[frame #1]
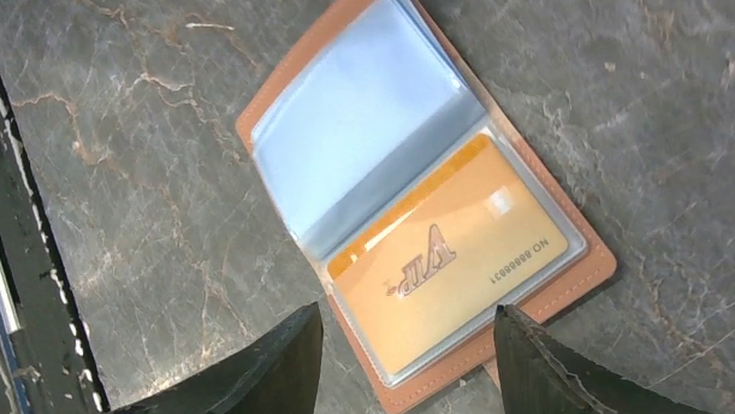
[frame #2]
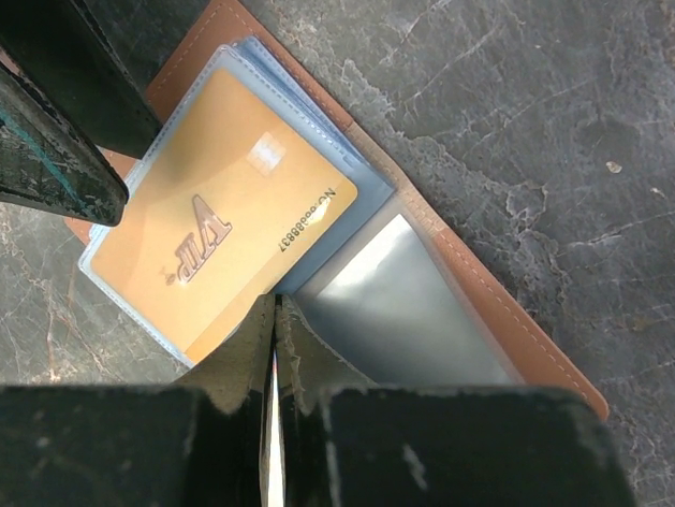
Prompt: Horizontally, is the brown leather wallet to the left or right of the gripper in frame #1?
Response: right

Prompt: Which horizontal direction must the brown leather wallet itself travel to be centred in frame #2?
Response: right

